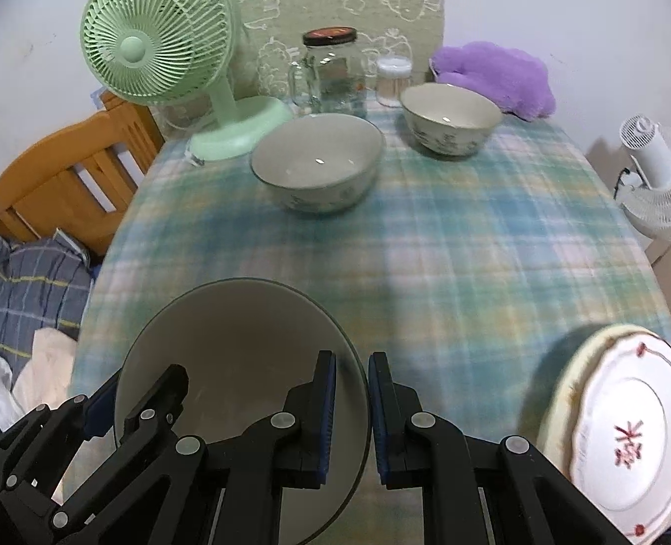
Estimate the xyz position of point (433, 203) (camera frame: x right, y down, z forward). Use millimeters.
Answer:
(102, -74, 307)

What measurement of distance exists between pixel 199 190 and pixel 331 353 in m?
0.34

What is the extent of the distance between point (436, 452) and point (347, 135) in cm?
30.3

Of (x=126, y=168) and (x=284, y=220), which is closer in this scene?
(x=284, y=220)

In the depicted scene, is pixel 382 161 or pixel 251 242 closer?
pixel 251 242

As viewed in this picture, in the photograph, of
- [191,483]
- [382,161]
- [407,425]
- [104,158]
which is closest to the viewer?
[191,483]

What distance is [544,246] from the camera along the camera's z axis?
0.26 metres

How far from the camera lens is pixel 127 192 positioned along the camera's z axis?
1.995 ft

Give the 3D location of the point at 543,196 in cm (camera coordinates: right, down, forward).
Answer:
(25.2, -9.6, 30.3)

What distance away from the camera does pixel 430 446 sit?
0.07 m

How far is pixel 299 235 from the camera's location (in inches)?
11.82

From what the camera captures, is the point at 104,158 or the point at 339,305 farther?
the point at 104,158

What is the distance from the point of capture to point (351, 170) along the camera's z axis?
0.31m

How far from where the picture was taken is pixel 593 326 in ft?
0.69

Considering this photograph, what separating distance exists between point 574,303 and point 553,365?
0.234ft

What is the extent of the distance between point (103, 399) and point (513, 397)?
0.27m

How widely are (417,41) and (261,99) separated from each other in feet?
0.93

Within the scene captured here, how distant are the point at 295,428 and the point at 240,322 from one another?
0.278 feet

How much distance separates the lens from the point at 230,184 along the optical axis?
1.183ft

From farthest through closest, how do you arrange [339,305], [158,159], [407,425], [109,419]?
1. [158,159]
2. [339,305]
3. [109,419]
4. [407,425]

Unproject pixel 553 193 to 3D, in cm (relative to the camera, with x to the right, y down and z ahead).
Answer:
(27.1, -10.3, 30.4)

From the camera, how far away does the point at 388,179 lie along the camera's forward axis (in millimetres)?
333

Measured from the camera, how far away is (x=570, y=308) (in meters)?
0.22
